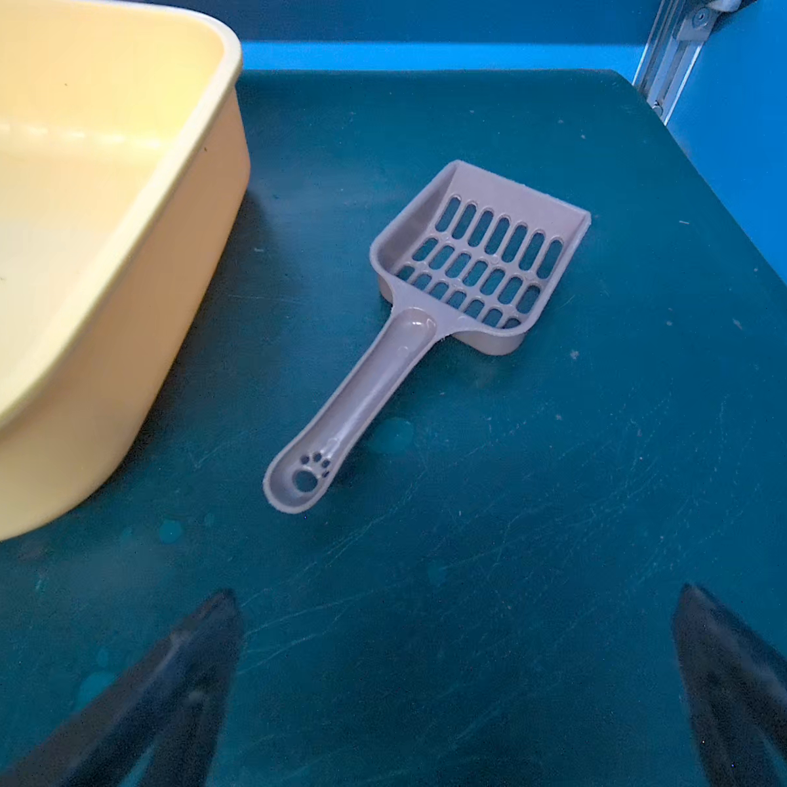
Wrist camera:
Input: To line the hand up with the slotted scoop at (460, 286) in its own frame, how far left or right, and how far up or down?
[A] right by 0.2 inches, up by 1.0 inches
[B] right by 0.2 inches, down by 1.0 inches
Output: [A] right by 0.2 inches, up by 1.0 inches
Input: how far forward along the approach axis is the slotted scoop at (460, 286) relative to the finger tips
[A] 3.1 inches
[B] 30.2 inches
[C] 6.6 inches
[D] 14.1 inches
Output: [C] 6.6 inches
